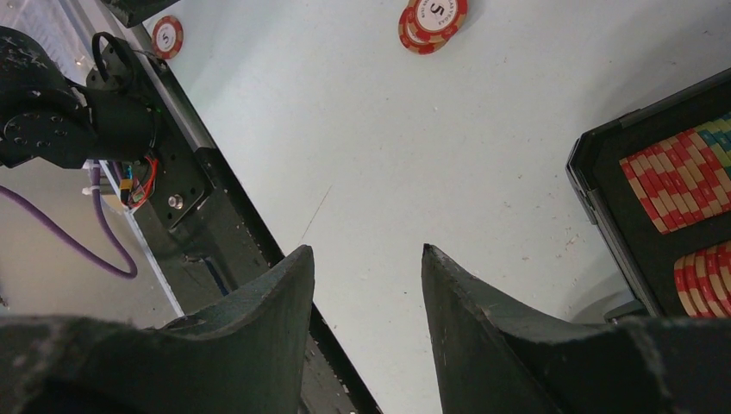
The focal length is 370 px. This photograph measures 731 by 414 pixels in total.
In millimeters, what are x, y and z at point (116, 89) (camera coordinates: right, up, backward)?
(-248, 117, -361)

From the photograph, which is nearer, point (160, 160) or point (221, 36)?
point (221, 36)

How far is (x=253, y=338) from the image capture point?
0.069 m

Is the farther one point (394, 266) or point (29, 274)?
point (29, 274)

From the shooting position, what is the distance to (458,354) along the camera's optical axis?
8.8 centimetres

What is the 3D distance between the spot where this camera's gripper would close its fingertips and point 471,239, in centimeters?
12.8

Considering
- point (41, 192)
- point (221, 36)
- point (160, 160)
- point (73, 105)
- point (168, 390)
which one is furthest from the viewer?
point (41, 192)

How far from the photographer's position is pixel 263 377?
7.6 centimetres

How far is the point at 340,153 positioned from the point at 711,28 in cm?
23.4

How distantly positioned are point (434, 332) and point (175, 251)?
0.325 metres

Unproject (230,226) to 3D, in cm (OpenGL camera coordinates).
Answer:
(-12.6, -1.6, -33.8)

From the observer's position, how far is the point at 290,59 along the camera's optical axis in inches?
12.01

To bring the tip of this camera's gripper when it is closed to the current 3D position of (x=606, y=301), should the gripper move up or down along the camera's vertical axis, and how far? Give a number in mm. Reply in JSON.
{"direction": "down", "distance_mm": 40}

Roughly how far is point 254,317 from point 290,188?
9.63 inches

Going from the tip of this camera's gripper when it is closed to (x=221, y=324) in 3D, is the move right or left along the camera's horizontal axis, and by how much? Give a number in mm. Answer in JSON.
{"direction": "left", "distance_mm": 27}

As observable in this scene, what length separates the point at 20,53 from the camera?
0.254m

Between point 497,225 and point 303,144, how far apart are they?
16.5cm

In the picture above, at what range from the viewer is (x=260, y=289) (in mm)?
95

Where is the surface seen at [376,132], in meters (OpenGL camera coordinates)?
(0.006, 0.057, -0.279)

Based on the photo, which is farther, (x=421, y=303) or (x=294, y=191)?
(x=294, y=191)

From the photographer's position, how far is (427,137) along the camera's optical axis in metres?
0.264

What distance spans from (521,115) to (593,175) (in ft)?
0.239

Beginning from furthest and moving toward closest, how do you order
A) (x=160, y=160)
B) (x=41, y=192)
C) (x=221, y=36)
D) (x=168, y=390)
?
(x=41, y=192), (x=160, y=160), (x=221, y=36), (x=168, y=390)

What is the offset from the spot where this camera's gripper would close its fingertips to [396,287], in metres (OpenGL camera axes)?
(0.022, -0.042, -0.131)

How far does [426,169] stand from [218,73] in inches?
8.41

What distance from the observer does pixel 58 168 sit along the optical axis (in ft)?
1.441

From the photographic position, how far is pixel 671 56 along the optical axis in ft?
0.674
